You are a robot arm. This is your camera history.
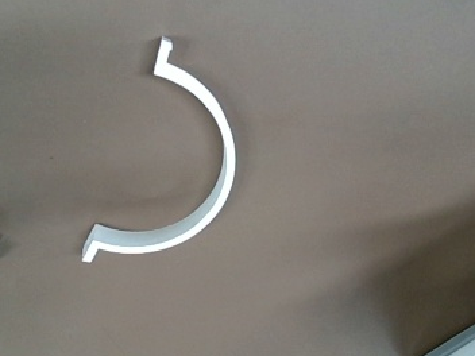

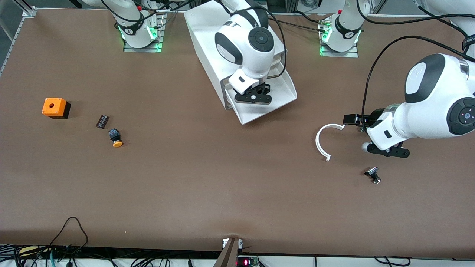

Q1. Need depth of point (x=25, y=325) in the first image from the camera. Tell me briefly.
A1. The camera is 47.0 cm from point (x=25, y=325) in the first image.

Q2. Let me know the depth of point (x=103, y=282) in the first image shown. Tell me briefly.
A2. Maybe 46.6 cm.

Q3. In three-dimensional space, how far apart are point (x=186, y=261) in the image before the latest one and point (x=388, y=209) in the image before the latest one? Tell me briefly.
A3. It's about 19.1 cm.

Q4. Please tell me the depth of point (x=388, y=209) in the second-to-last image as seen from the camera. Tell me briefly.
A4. Somewhere near 48.3 cm.

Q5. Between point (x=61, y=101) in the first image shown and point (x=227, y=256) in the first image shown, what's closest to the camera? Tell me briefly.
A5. Pretty sure it's point (x=61, y=101) in the first image shown.

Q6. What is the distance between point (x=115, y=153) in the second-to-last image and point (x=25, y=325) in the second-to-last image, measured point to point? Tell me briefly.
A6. Straight line: 18.9 cm.

